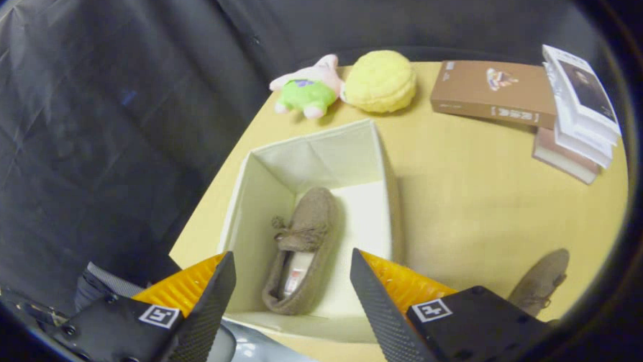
[request] Find the depth of the desk at (476, 199). [centimeters] A rough figure will do. Format: JSON
[reply] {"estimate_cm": 32}
[request] Please estimate how far the desk at (476, 199) lies from the storage box at (260, 185). [centimeters] A rough figure will do. Format: JSON
[reply] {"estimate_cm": 35}
[request] How far is the spot at (128, 214) from where the picture was taken, in centimeters? A rough figure will do. Format: JSON
[reply] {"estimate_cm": 71}
[request] Estimate the camera's range to the spot at (285, 318). [centimeters] A rough figure will do. Format: JSON
[reply] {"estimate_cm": 27}
[request] Report the depth value at the storage box at (260, 185). [centimeters] A rough figure will do. Format: JSON
[reply] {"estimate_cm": 37}
[request] Estimate depth: the spot at (461, 57). [centimeters] A rough figure will do. Format: JSON
[reply] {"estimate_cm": 58}
[request] Say whether the spot at (325, 294) is located less than 60 cm from the camera that shot this. Format: JSON
[reply] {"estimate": true}
